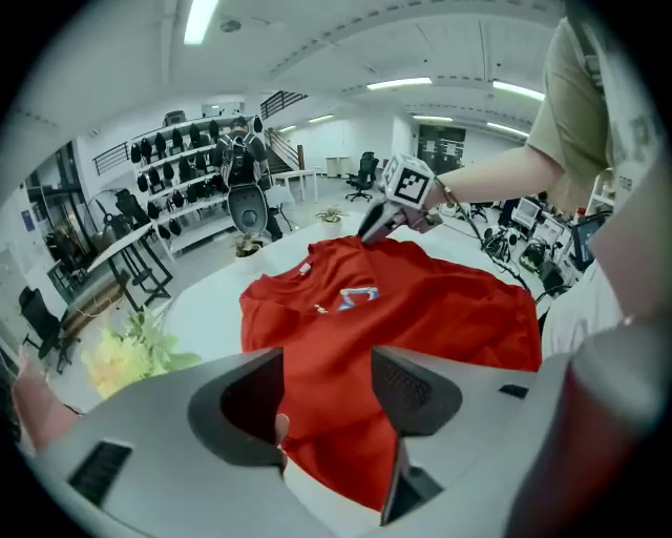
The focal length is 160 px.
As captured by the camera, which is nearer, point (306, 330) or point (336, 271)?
point (306, 330)

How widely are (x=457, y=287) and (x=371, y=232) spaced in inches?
7.60

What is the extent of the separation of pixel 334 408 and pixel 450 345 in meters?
0.157

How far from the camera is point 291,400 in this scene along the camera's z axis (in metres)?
0.134

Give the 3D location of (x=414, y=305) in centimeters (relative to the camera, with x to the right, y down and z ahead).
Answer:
(11.0, 4.9, 19.7)

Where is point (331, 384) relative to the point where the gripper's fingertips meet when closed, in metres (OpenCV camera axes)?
(-0.010, 0.066, 0.032)

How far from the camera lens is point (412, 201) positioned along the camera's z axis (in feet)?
0.810

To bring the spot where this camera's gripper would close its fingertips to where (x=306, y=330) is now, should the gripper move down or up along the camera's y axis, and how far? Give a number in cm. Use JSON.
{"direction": "down", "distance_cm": 2.5}

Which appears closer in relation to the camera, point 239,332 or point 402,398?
point 402,398

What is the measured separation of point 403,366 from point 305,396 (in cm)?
11.6

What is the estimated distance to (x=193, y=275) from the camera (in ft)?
5.395

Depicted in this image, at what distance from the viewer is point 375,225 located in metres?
0.317

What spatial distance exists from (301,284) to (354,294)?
0.306 ft

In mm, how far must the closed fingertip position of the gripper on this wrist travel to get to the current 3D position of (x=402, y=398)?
55

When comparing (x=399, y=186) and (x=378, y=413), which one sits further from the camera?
(x=399, y=186)

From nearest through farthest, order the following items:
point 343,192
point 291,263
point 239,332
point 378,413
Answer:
point 378,413 < point 239,332 < point 291,263 < point 343,192

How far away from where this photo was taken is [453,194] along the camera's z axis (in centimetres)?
26.3

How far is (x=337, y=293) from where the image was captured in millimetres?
261

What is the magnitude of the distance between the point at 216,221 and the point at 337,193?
3158mm

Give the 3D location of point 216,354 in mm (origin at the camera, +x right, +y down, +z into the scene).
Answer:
(-163, 121, 176)

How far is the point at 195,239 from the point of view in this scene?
2.152 meters

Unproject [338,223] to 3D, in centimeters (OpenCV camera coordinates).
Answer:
(1.5, -12.0, 40.6)

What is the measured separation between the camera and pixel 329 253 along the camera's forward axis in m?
0.331

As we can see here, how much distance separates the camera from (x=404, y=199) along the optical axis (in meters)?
0.247

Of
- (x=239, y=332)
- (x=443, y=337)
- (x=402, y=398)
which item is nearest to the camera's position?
(x=402, y=398)

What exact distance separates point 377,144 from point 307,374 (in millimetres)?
5964

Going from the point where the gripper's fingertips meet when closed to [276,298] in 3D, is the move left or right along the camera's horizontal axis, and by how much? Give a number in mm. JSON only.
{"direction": "left", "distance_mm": 98}
